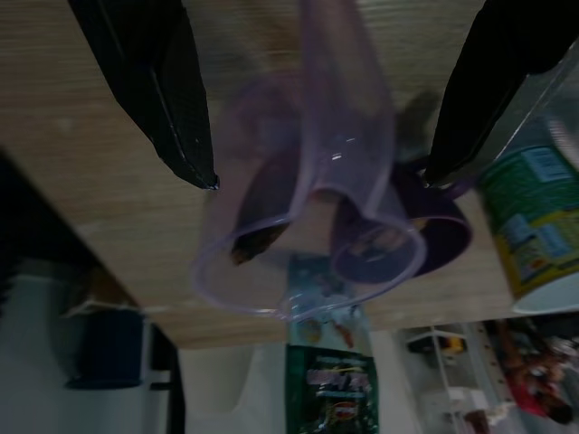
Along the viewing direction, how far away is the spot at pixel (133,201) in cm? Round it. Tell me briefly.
About 27 centimeters from the camera.
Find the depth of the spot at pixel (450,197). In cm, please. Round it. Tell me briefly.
Looks like 22 centimeters.
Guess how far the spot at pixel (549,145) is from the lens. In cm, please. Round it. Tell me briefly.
Depth: 25 centimeters.
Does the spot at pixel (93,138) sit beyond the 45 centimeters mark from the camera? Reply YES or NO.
NO
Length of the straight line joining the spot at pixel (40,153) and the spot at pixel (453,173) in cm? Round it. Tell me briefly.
It's about 23 centimeters.
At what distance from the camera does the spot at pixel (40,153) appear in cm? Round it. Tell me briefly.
Somewhere near 21 centimeters.
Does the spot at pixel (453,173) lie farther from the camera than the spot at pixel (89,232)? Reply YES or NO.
NO
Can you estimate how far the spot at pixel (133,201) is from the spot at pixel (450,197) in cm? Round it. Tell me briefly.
~22 centimeters
